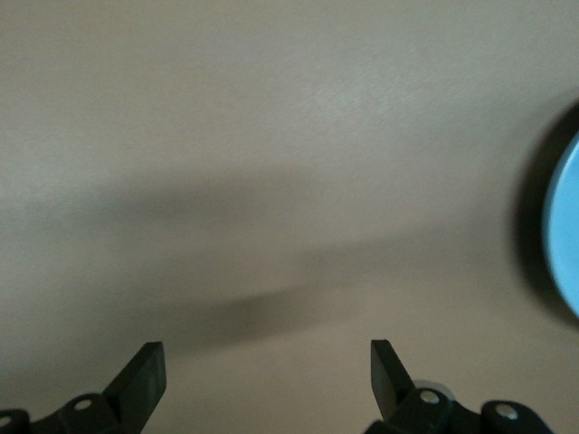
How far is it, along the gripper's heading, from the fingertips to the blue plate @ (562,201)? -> ~8.2 centimeters
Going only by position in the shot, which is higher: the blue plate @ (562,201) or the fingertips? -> The blue plate @ (562,201)
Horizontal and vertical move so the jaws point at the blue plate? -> Right 19.9 centimeters, up 6.2 centimeters
